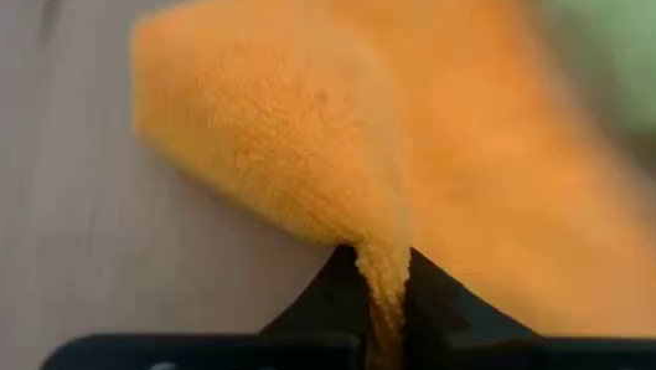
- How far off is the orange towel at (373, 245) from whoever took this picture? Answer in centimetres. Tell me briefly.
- The depth is 9.3 centimeters.
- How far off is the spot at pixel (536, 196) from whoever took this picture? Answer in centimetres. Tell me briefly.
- The depth is 14.7 centimeters.
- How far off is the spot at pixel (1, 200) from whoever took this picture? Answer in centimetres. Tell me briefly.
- The depth is 12.4 centimeters.
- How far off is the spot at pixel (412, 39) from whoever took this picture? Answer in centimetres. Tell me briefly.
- The depth is 15.9 centimeters.
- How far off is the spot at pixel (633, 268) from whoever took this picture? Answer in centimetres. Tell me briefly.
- The depth is 14.6 centimeters.
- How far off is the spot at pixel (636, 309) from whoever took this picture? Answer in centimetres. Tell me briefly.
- The depth is 14.1 centimeters.
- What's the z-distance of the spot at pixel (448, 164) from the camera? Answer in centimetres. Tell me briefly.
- I'd estimate 14.5 centimeters.
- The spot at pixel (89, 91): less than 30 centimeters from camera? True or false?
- True.
